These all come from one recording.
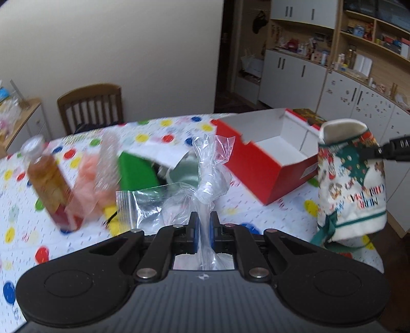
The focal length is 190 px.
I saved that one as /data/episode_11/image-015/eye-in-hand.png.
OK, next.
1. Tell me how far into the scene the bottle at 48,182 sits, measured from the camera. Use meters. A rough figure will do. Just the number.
0.23
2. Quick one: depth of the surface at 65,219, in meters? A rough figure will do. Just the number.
0.27
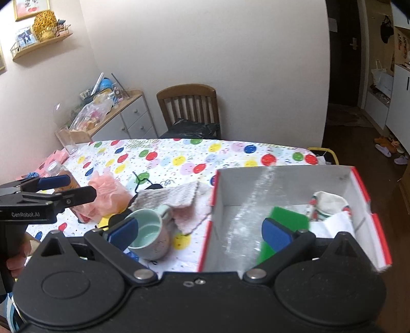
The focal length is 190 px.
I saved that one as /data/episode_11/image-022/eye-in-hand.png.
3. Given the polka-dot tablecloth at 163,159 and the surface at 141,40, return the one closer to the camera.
polka-dot tablecloth at 163,159
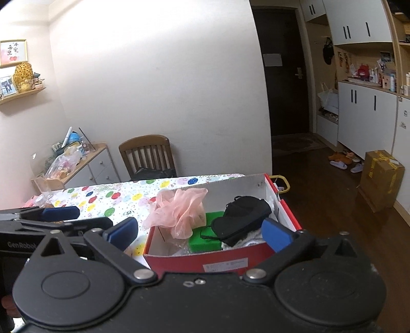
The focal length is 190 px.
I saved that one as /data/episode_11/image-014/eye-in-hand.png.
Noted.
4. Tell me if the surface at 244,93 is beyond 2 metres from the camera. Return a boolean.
False
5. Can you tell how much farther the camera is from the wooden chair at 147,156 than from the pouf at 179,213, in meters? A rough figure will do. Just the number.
1.08
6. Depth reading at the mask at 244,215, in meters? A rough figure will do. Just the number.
0.35
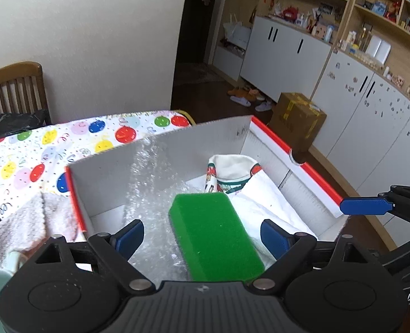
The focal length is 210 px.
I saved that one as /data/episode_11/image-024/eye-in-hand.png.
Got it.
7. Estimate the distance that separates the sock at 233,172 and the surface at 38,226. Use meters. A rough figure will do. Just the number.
0.31
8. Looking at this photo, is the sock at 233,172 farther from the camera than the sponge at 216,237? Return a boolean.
True
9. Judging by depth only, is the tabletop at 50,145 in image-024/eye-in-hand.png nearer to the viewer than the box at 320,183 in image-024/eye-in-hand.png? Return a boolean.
False
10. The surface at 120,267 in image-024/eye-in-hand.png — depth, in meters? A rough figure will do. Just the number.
0.07
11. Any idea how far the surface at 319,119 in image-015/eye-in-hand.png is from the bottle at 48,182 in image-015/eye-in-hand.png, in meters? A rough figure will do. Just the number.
2.11
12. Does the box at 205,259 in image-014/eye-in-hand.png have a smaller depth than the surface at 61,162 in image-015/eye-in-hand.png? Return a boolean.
True
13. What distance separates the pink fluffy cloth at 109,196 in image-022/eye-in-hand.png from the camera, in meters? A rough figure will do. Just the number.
0.42
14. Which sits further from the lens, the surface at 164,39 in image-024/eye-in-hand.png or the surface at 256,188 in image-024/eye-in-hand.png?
surface at 164,39 in image-024/eye-in-hand.png
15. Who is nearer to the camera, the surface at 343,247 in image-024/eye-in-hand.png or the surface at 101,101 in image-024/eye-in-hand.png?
surface at 343,247 in image-024/eye-in-hand.png
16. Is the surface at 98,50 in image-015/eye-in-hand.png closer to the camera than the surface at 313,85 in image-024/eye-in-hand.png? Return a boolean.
True
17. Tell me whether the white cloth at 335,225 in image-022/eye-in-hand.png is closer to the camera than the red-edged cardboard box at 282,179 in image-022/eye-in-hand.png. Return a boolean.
True
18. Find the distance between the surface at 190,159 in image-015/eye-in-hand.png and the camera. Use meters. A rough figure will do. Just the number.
0.37
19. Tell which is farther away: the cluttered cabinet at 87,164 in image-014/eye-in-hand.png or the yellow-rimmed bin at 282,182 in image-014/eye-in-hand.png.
yellow-rimmed bin
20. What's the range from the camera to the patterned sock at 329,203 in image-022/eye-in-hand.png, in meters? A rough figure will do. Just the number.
0.32
